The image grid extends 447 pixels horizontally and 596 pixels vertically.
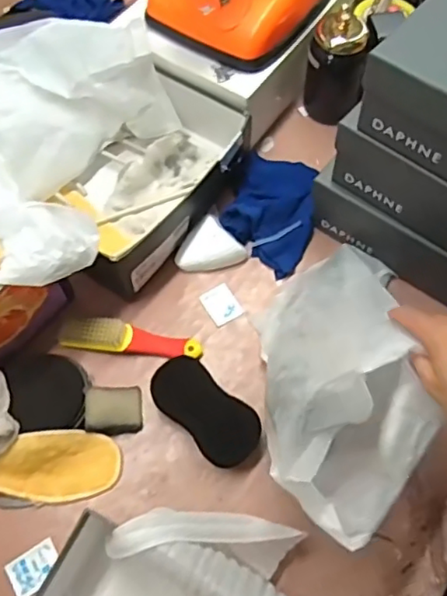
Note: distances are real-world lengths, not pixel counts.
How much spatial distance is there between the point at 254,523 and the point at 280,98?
546mm

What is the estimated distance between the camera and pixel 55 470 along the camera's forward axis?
24.82 inches

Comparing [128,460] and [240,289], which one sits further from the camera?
[240,289]

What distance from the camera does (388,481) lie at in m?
0.499

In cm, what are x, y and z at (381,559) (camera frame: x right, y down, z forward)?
(15.3, 25.0, 59.7)

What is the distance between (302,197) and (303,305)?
19.7 centimetres

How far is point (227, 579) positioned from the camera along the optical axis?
506 mm

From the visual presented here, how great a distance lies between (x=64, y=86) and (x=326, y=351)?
471mm

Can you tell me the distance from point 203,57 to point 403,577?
0.613 m

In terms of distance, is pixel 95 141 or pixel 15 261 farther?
pixel 95 141

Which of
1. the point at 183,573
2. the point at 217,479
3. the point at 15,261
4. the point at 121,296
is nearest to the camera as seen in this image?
the point at 183,573

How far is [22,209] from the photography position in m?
0.577

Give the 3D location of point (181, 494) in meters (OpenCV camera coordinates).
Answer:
(-0.041, 0.197, 0.634)

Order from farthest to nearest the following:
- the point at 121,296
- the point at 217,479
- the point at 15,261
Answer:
the point at 121,296, the point at 217,479, the point at 15,261

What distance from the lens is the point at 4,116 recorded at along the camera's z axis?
28.00 inches

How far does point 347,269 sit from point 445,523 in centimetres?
27.3

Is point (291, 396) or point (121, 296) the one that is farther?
point (121, 296)

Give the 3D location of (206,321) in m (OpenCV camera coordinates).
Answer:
(-0.019, 0.026, 0.706)

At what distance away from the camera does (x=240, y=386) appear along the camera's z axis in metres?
0.680

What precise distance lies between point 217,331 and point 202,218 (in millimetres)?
141

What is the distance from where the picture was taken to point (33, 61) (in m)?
0.744

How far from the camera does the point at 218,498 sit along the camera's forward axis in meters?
0.629

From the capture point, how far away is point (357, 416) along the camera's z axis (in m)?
0.496
